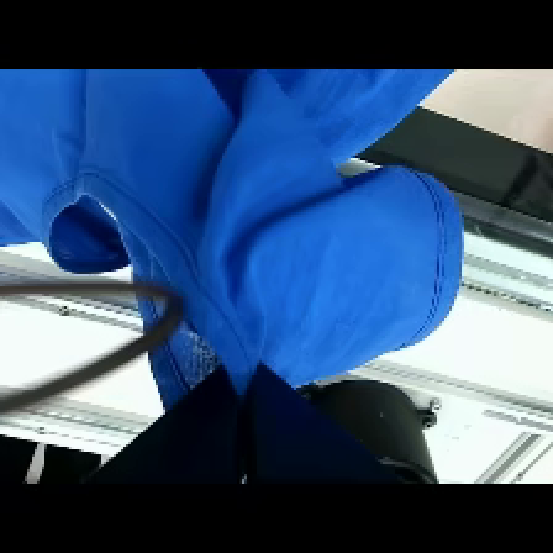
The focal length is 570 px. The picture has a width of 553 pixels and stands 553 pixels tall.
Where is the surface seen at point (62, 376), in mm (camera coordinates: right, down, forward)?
(-144, 57, 459)

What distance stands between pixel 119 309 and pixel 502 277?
0.270m

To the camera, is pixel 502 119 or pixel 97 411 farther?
pixel 97 411

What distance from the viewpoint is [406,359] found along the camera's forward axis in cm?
43.5

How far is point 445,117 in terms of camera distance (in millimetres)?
324

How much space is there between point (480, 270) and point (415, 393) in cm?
11.7

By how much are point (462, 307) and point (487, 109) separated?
0.466ft

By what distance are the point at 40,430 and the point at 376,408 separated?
0.945ft

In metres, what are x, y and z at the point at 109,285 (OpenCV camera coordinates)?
(-0.092, -0.015, 0.400)

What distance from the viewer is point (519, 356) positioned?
43.7 cm

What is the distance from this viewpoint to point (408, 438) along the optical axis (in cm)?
40.8

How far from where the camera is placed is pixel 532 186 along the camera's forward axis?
35.1 cm

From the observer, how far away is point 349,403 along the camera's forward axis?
42.5 cm

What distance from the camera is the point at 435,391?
1.481 feet

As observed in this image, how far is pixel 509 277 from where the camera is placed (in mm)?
391

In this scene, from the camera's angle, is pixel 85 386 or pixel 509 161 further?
pixel 85 386

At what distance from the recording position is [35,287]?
40.1 cm

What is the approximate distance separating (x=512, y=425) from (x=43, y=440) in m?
0.407

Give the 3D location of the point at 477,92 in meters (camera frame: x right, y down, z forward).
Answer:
(0.131, -0.118, 0.314)

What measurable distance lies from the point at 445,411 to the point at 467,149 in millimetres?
224
